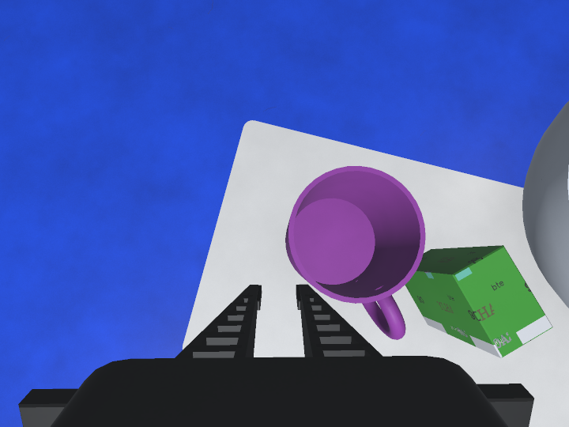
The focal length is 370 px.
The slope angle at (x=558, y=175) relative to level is 87 deg.
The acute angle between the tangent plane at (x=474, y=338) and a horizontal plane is 90 deg.
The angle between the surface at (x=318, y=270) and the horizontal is 0 deg.
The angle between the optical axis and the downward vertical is 7 deg.
